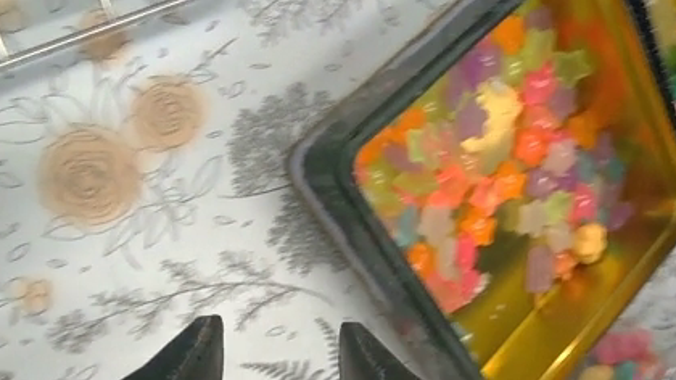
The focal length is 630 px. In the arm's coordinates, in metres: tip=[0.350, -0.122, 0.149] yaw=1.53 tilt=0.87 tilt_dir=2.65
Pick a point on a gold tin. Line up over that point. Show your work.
Gold tin: pixel (511, 343)
Where the gripper would land: (138, 267)
Error right in the image ≈ 0.203 m
Error up in the image ≈ -0.053 m
Image right, in the arm's axes = (cos(yaw), sin(yaw)) = (cos(1.53), sin(1.53)) = (0.041, 0.999)
Image up, in the arm's axes = (-sin(yaw), cos(yaw)) = (-0.999, 0.041)
Move = error right * image right + error up * image up = 0.203 * (0.041, 0.999) + (-0.053) * (-0.999, 0.041) = (0.061, 0.201) m
New position = tip + move = (0.350, -0.122) + (0.061, 0.201) = (0.411, 0.079) m
Distance to move = sqrt(0.061^2 + 0.201^2) = 0.210 m
Lined up to begin with (within 0.02 m)? 0.210 >= 0.02, so no
